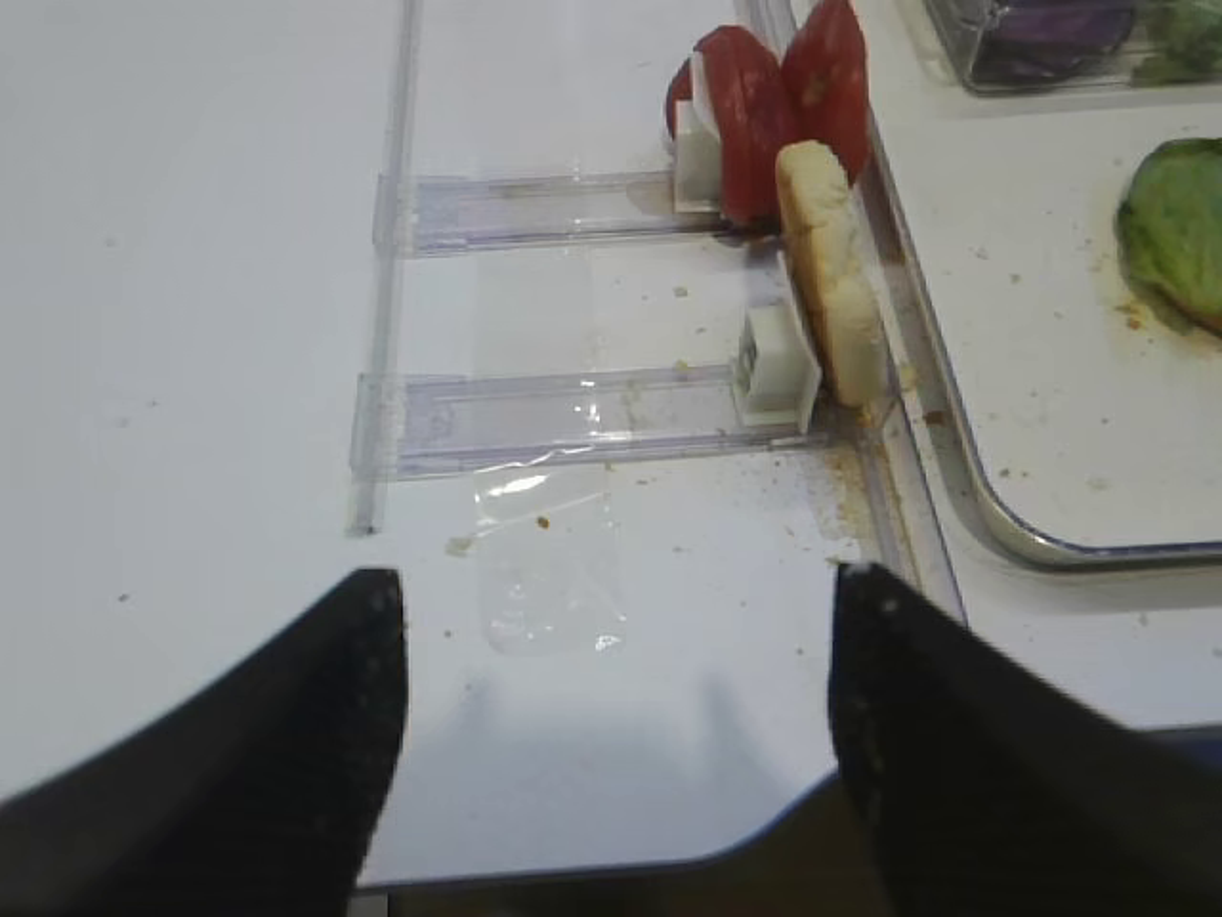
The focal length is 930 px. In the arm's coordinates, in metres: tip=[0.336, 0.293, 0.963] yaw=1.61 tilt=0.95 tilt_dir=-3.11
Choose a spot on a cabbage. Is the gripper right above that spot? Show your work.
Cabbage: pixel (1169, 220)
Where the gripper would land: (607, 837)
Offset right in the picture ≈ 0.188 m
Offset up in the picture ≈ 0.182 m
Picture right, in the arm's axes = (cos(yaw), sin(yaw)) = (cos(1.61), sin(1.61)) = (-0.039, 0.999)
Picture up, in the arm's axes = (-sin(yaw), cos(yaw)) = (-0.999, -0.039)
Move = offset right · picture right + offset up · picture up = 0.188 · (-0.039, 0.999) + 0.182 · (-0.999, -0.039) = (-0.189, 0.181) m
New position = tip + move = (0.336, 0.293) + (-0.189, 0.181) = (0.147, 0.474) m
Distance to move = √((-0.189)² + 0.181²) = 0.262 m
Lined up (within 0.02 m)? 0.262 ≥ 0.02, so no
